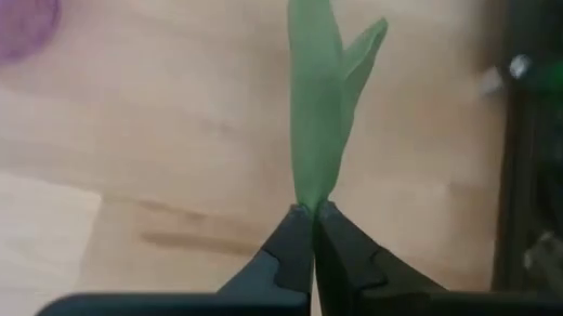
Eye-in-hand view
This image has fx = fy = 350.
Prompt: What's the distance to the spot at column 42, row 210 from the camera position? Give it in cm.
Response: 16.0 centimeters.

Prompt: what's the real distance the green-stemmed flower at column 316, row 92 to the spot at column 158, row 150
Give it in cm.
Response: 9.6 centimeters.

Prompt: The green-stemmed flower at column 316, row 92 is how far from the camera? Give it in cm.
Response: 11.6 centimeters.

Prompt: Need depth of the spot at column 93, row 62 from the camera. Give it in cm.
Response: 17.4 centimeters.

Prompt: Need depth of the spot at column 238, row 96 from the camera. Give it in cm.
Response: 18.6 centimeters.

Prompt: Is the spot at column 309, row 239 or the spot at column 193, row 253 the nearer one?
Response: The spot at column 309, row 239.

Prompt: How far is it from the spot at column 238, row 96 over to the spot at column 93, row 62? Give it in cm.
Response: 7.5 centimeters.

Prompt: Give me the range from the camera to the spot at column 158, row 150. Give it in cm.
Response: 17.4 centimeters.

